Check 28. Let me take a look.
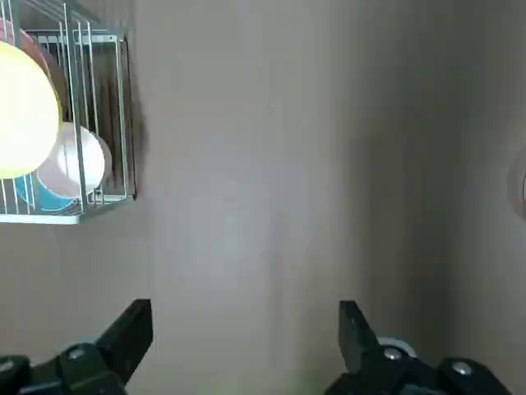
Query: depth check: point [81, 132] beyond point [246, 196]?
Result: No.
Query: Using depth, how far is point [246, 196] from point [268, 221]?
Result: 2.5 in.
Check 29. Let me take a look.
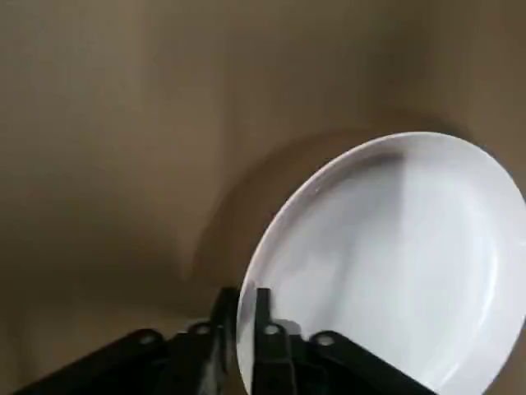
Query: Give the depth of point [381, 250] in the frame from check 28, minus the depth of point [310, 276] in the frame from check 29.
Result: 17.4 in.
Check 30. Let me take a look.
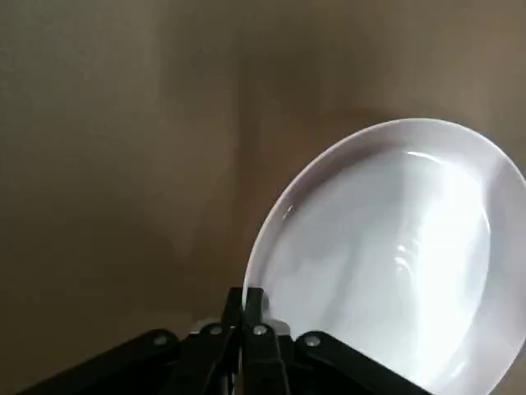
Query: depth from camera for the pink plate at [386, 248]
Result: 6.9 in.
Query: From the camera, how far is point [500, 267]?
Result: 7.6 in.
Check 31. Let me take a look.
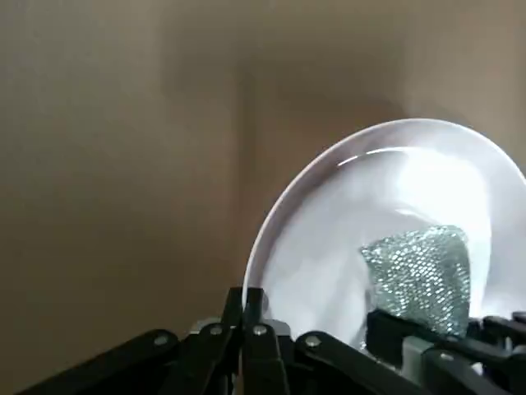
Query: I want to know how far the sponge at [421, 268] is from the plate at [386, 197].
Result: 1.8 in.
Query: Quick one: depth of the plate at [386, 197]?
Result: 6.7 in.
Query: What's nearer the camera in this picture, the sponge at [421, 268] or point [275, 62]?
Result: Point [275, 62].
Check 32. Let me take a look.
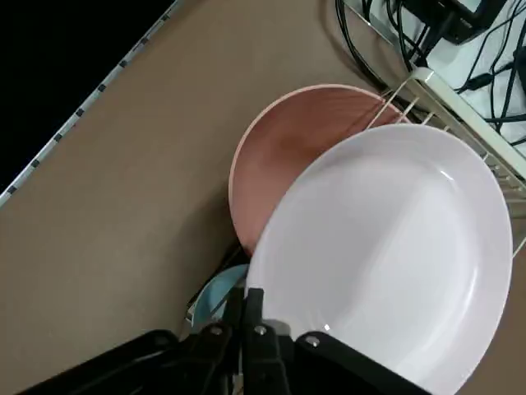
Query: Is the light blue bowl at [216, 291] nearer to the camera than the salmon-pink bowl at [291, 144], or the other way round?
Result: The light blue bowl.
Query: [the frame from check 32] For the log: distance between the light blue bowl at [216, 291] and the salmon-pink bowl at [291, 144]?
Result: 7.4 in.
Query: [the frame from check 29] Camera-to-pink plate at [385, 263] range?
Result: 7.2 in.
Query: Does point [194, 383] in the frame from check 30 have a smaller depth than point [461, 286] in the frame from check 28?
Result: Yes.
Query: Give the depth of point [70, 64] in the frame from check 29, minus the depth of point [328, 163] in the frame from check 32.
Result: -1.2 in.
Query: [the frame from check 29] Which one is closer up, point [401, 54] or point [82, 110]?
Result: Point [82, 110].
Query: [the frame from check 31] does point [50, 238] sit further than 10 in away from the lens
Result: No.
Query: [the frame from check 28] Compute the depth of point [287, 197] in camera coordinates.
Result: 24.0 in.
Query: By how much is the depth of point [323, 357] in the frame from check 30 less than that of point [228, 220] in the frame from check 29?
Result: 2.3 in.
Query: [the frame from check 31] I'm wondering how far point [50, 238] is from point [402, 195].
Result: 6.8 in.
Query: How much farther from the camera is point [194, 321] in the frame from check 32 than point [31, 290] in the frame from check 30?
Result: 7.3 in.
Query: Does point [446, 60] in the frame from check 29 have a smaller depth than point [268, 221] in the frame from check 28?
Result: Yes.
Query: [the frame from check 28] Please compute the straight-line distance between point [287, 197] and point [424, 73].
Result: 12.7 in.
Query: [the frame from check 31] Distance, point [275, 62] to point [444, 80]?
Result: 3.8 in.
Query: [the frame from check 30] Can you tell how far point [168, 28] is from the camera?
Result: 5.3 in.
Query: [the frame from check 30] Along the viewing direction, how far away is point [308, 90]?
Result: 6.1 in.
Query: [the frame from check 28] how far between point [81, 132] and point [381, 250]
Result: 22.0 in.
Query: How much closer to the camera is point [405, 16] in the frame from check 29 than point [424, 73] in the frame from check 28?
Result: 15.4 in.
